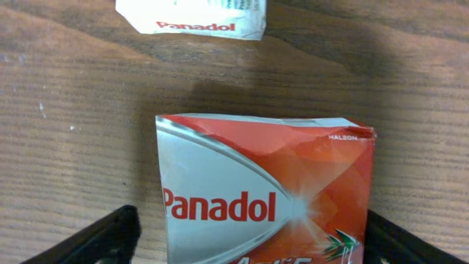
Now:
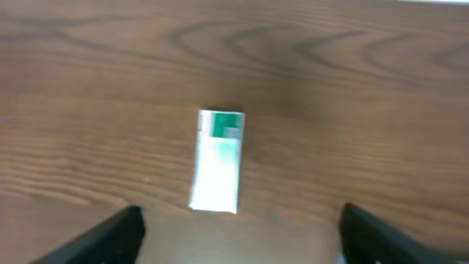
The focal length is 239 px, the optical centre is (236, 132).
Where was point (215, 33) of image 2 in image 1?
out of view
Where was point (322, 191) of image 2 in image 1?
out of view
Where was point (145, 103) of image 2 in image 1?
out of view
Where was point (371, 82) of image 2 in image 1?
out of view
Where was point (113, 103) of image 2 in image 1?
out of view
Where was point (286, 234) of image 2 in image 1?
[397, 101]
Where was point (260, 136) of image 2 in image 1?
out of view
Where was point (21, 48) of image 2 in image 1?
out of view
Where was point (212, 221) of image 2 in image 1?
[193, 71]
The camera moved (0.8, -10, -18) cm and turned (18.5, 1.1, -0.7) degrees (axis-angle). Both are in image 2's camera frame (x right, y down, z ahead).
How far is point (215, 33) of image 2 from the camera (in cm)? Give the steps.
Same point in image 1: out of view, so can't triangulate
Depth ≈ 36.0 cm
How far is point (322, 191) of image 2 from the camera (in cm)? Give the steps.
Same point in image 1: out of view, so can't triangulate
Depth ≈ 29.4 cm
